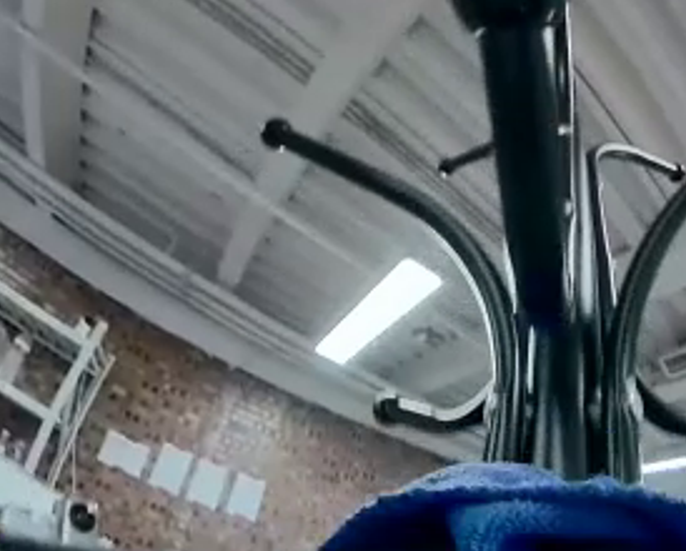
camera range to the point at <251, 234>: 2412 millimetres
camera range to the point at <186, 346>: 3099 millimetres
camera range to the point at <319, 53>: 1806 millimetres
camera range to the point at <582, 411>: 100 millimetres
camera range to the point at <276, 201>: 2207 millimetres
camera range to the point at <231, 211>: 2834 millimetres
